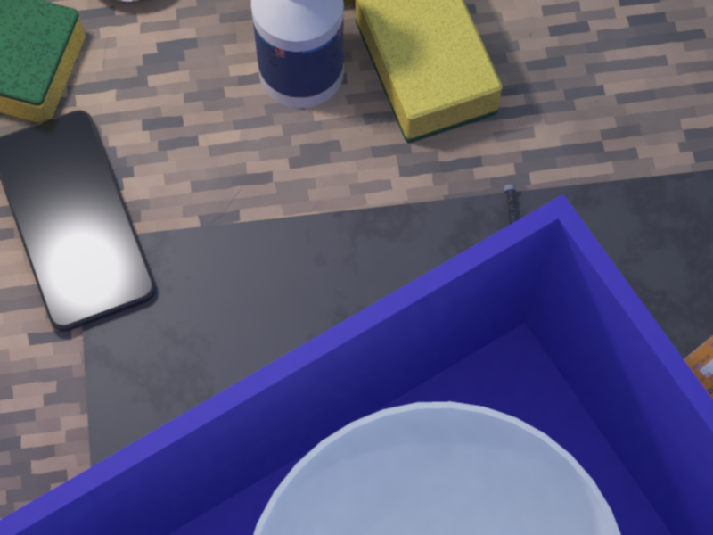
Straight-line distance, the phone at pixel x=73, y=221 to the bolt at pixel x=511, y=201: 28.6 cm.
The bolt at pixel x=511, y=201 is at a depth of 99.7 cm.
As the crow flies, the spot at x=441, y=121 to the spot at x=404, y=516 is 30.1 cm.
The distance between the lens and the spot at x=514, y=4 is 106.1 cm.
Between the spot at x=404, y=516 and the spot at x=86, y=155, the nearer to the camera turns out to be the spot at x=404, y=516.
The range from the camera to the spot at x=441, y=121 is 100.7 cm.
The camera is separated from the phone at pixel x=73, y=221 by 98.7 cm.
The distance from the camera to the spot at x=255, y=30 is 97.2 cm.
